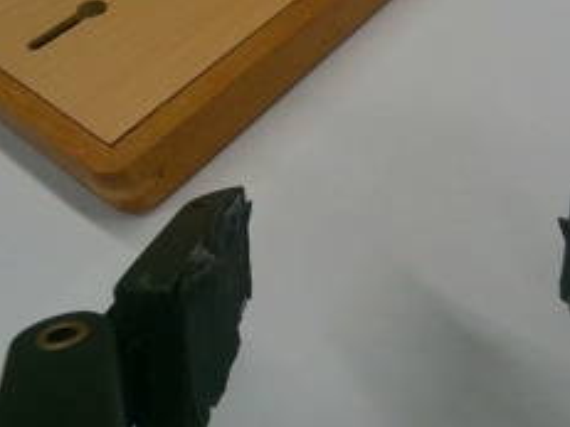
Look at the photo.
Question: How far back from the lens is the surface at (x=502, y=309)?
Answer: roughly 129 mm

Question: Is the surface at (x=250, y=307) in excess of 300 mm from the lens?
Answer: no

Question: So how much further back is the surface at (x=341, y=119) than the surface at (x=99, y=423), then?
Answer: roughly 113 mm

Question: Please determine whether the surface at (x=272, y=161) is closer to the camera than the surface at (x=544, y=329).
Answer: no

